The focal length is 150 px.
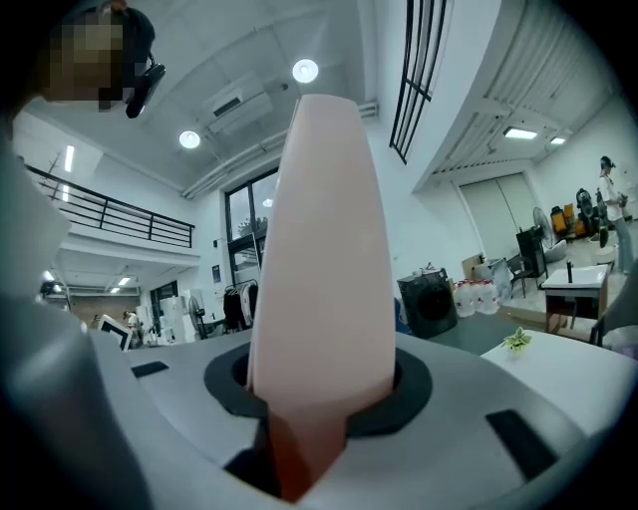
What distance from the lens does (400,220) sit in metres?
2.758

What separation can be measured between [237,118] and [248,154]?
1.019 metres

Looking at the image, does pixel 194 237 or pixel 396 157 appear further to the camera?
pixel 194 237

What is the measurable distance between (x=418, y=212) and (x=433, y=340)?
7.618 ft

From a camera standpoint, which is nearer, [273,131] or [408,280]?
[408,280]

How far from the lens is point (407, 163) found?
8.234 ft

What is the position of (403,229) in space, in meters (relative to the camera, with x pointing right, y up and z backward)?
(1.650, 0.401, -2.726)

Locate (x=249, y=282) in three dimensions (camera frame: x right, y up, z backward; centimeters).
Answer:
(-156.7, -73.4, -319.9)

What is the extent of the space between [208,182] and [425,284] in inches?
226.33

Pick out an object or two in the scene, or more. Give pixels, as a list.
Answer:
- folder (324, 238)

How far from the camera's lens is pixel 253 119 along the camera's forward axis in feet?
9.335

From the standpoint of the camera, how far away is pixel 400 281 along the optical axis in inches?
84.43

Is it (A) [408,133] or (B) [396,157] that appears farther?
(B) [396,157]

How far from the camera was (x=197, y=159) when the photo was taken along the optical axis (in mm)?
3655

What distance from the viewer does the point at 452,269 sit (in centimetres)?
240.0

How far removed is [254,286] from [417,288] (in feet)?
10.064

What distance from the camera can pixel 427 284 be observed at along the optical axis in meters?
1.724

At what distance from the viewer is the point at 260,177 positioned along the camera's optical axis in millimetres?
4066
